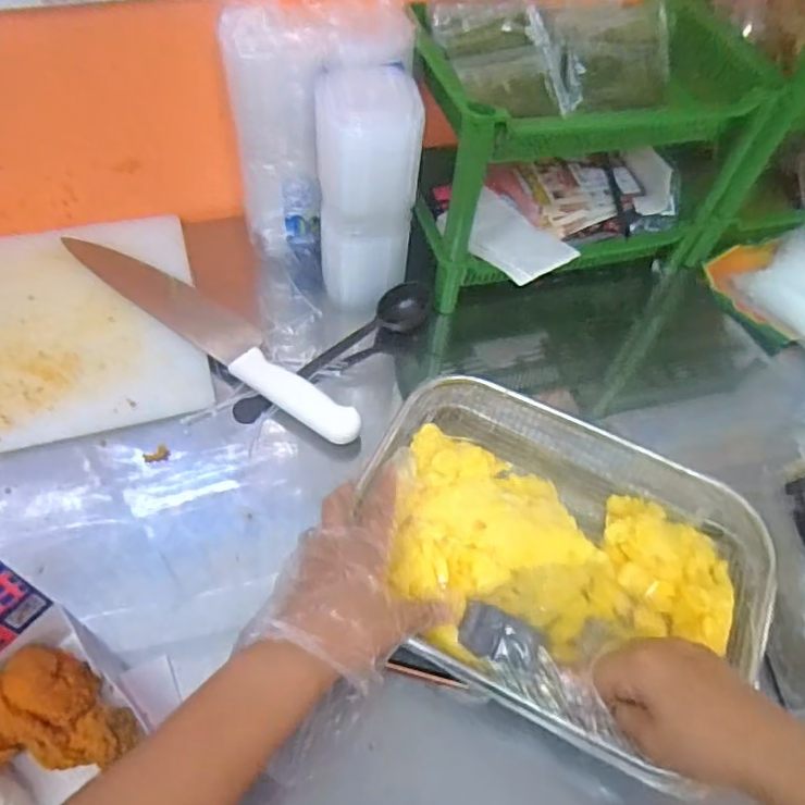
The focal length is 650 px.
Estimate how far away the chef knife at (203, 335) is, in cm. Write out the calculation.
Edges: (71, 237), (355, 440)
Real size across the line of sight ~ 32.1 cm
Size in the image = sqrt((355 - 71)**2 + (440 - 237)**2) = 349 px
Distance = focal length * real size / size in the image = 650 * 32.1 / 349 = 59.8 cm
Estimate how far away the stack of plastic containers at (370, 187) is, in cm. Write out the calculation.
Edges: (370, 66), (370, 308)
Real size across the line of sight ~ 21.7 cm
Size in the image = 308 - 66 = 242 px
Distance = focal length * real size / size in the image = 650 * 21.7 / 242 = 58.3 cm
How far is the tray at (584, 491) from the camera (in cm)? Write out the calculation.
Edges: (362, 480), (761, 668)
Real size across the line of sight ~ 32.4 cm
Size in the image = sqrt((761 - 362)**2 + (668 - 480)**2) = 441 px
Distance = focal length * real size / size in the image = 650 * 32.4 / 441 = 47.8 cm
